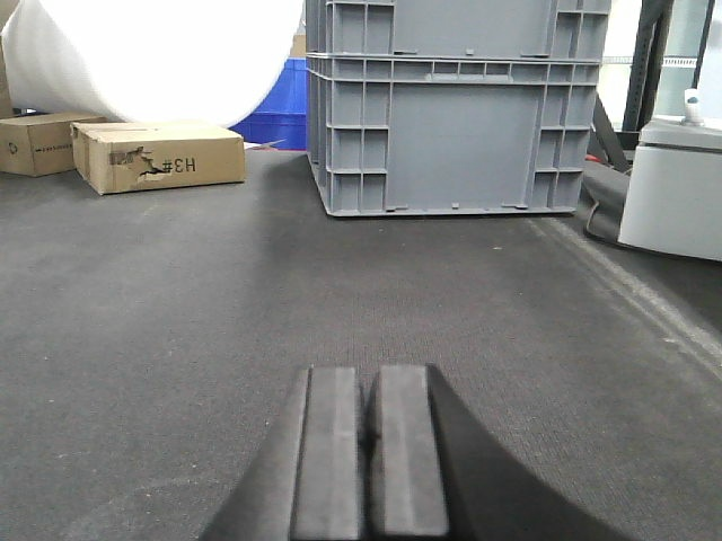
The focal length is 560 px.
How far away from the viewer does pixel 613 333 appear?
0.512 metres

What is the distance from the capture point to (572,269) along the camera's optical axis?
66.1 centimetres

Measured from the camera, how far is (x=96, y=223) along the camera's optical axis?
784mm

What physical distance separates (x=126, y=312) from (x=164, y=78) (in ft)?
2.589

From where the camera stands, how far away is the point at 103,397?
15.67 inches

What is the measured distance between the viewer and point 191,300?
557mm

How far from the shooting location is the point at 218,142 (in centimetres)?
100.4

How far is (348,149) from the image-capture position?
803mm

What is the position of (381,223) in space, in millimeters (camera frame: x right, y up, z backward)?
(31, 42, -824)

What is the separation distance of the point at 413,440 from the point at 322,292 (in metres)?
0.488

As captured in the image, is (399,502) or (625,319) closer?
(399,502)

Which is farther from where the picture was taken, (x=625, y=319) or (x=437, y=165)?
(x=437, y=165)

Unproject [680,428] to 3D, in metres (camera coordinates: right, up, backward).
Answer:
(0.214, -0.119, -0.378)

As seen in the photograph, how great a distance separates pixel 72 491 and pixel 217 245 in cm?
43.4

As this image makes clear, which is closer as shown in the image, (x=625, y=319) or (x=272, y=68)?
(x=625, y=319)

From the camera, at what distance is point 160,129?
1.062 meters

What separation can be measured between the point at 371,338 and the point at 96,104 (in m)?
0.893
